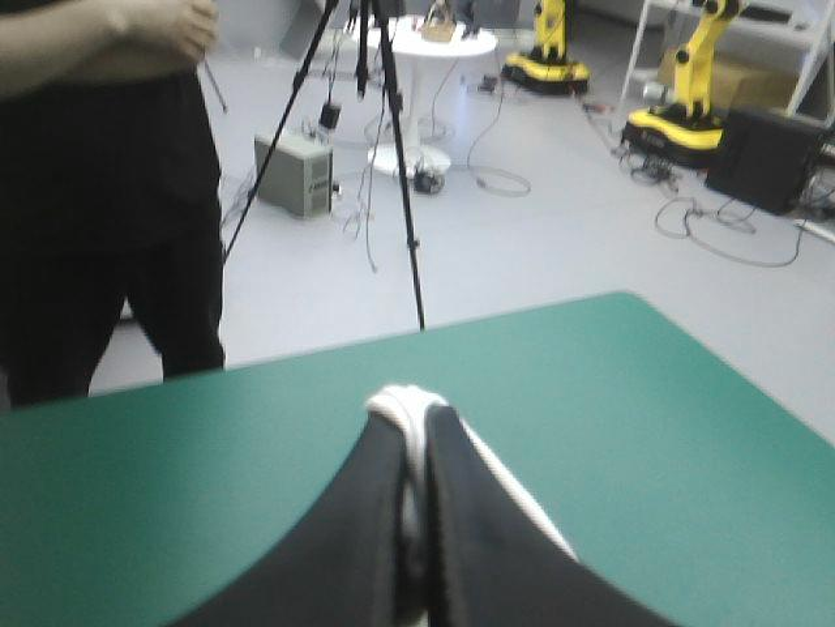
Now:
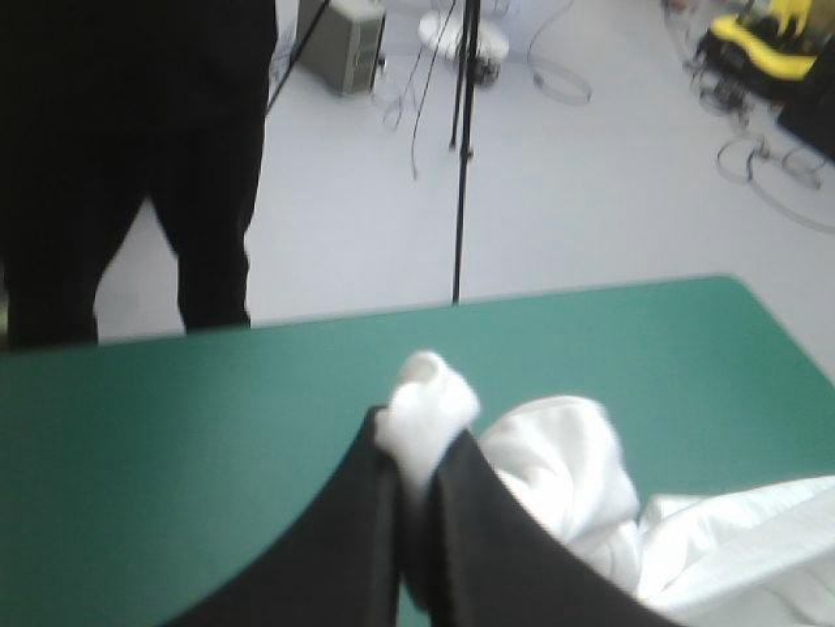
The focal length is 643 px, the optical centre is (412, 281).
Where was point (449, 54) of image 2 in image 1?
[396, 170]
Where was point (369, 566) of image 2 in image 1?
on the gripper
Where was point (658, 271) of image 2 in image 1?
hidden
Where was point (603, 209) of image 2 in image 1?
[553, 282]
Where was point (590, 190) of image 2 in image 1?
[539, 267]
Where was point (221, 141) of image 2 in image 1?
[181, 252]
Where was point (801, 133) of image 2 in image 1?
[727, 193]
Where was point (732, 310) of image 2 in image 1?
[630, 328]
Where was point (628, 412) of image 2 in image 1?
[540, 416]
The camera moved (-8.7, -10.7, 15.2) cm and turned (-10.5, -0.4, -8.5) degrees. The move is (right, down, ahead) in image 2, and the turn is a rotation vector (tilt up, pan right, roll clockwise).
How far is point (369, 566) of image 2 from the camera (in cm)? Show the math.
Match in image 1: it moves with the camera, so can't triangulate
Estimated depth: about 6.9 cm
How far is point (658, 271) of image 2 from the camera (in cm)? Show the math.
Match in image 1: hidden, so can't triangulate
Estimated depth: about 206.2 cm
